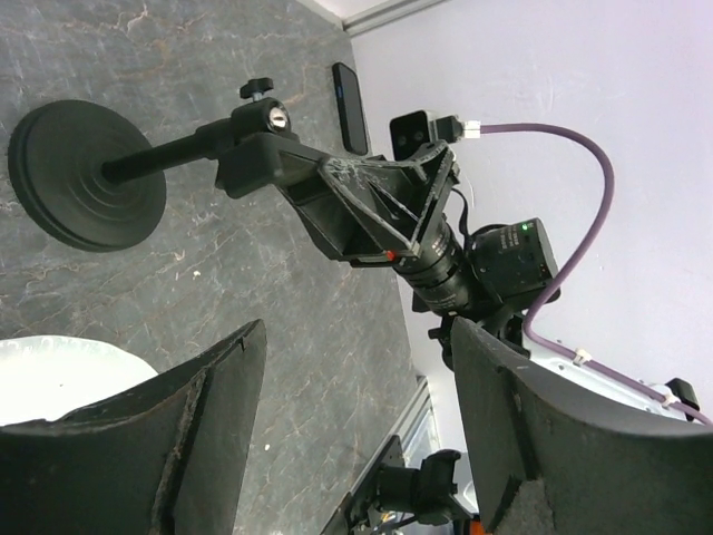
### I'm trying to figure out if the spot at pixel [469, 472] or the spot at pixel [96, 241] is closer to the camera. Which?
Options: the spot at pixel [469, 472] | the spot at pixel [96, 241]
the spot at pixel [96, 241]

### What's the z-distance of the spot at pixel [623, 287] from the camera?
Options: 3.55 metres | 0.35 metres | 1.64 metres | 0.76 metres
0.76 metres

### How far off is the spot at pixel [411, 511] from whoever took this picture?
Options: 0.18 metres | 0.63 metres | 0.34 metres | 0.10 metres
0.63 metres

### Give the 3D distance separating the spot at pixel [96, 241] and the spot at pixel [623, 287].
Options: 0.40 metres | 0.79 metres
0.79 metres

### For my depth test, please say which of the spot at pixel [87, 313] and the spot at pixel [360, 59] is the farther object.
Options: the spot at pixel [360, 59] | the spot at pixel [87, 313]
the spot at pixel [360, 59]

